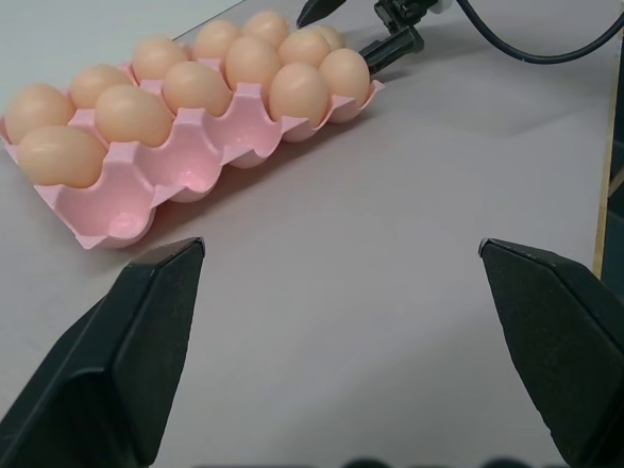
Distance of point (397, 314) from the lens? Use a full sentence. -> From the viewpoint of this photo, point (397, 314) is 205 mm away.
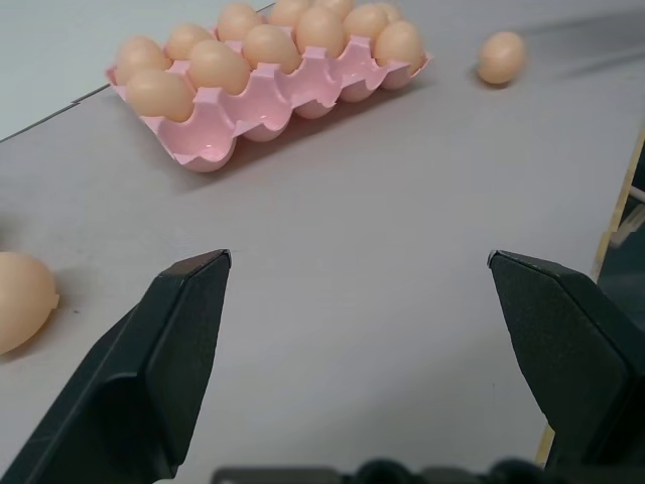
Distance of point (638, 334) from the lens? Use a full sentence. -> From the viewpoint of this photo, point (638, 334) is 65 mm away.
